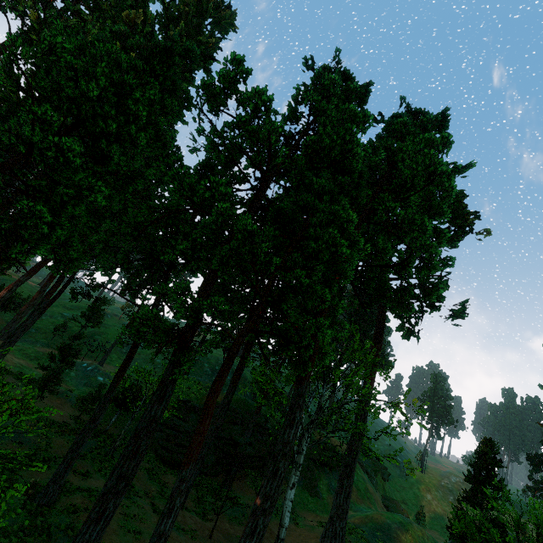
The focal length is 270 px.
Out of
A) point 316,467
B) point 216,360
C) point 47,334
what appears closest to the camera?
point 316,467

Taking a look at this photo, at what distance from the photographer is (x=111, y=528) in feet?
44.2

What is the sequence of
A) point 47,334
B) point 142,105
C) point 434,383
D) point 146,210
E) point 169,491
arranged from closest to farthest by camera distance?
1. point 142,105
2. point 146,210
3. point 169,491
4. point 47,334
5. point 434,383

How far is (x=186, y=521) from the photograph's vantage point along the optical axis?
1817cm

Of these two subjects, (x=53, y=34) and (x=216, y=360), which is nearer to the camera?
(x=53, y=34)

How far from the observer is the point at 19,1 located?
31.3 meters

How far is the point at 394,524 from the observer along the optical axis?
93.7 feet

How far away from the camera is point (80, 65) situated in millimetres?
11445

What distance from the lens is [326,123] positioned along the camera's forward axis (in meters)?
19.0

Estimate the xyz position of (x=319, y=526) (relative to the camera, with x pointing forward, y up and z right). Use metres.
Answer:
(27.31, -25.65, 4.82)

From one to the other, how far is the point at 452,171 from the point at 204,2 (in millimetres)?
51313

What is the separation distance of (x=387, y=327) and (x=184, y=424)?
185 feet

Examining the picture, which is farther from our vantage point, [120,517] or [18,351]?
[18,351]

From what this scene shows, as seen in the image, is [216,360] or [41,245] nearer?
[41,245]

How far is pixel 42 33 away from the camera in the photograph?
28.4 m

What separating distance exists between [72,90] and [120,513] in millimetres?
20406

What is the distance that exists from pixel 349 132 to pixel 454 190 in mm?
11487

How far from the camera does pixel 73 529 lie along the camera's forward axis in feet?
40.4

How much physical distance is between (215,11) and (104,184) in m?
60.3

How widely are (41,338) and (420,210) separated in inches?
2089

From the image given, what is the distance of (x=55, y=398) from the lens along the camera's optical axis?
2739cm

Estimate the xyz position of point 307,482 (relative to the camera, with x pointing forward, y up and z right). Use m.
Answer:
(34.31, -26.65, 4.56)

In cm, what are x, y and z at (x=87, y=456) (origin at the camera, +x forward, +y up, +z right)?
(1900, -1291, -1285)
